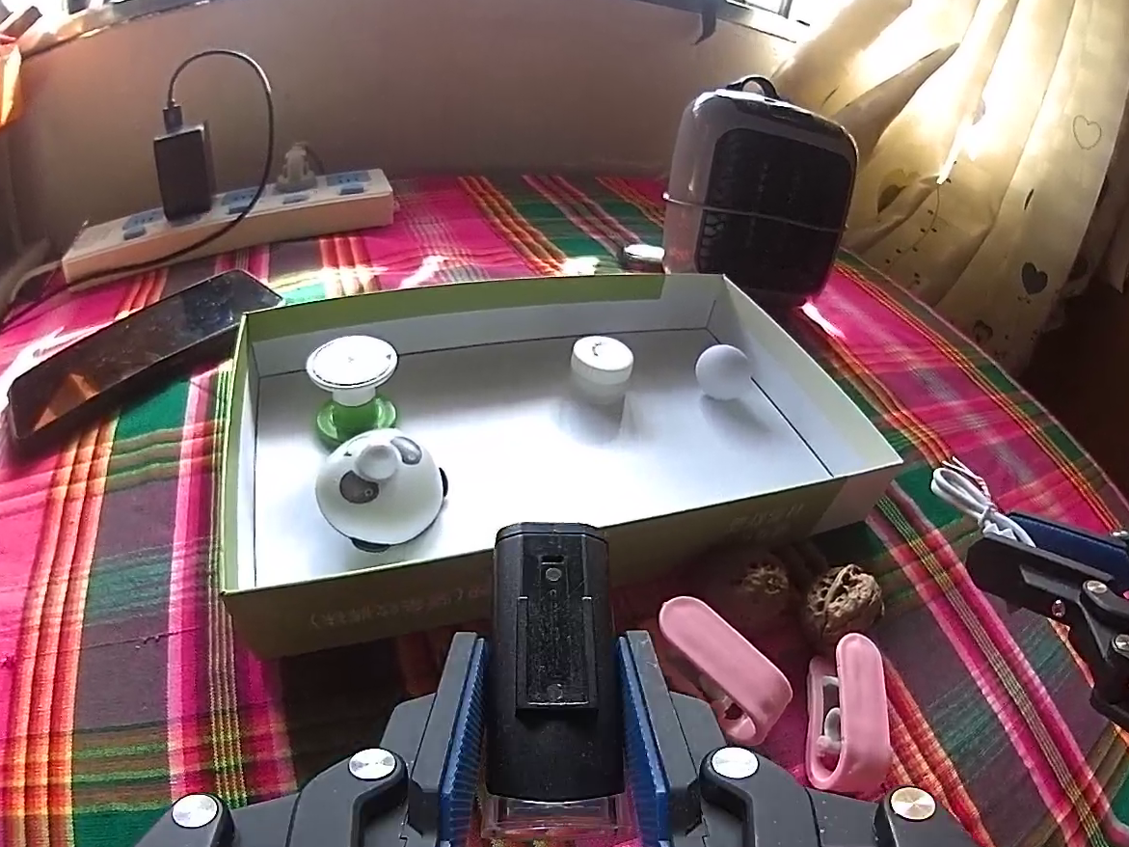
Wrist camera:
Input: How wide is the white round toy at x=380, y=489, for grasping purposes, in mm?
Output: About 40 millimetres
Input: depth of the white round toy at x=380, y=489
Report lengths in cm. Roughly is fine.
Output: About 19 centimetres
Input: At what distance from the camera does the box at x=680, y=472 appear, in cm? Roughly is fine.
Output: About 24 centimetres
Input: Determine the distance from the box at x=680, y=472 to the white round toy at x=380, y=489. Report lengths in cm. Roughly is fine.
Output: About 12 centimetres
